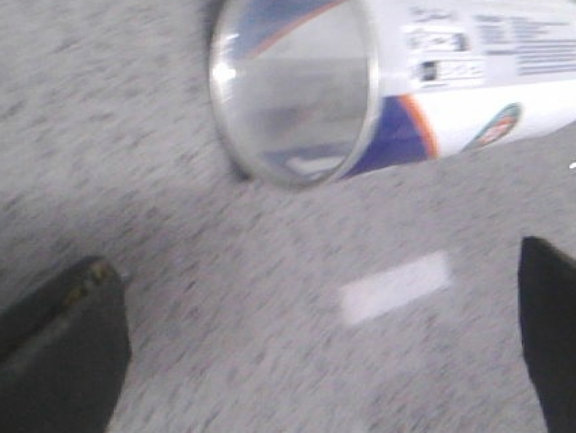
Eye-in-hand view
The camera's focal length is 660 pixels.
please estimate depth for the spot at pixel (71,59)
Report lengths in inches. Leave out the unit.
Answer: 8
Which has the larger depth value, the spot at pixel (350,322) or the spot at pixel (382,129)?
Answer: spot at pixel (350,322)
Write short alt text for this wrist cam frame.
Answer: A cylindrical container with a printed label lies on a speckled grey surface, with dark gripper fingers at the lower edges.
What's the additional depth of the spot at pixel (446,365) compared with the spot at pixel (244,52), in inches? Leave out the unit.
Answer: 3
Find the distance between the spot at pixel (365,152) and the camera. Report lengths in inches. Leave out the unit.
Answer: 8
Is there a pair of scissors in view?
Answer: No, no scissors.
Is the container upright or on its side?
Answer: It's lying on its side.
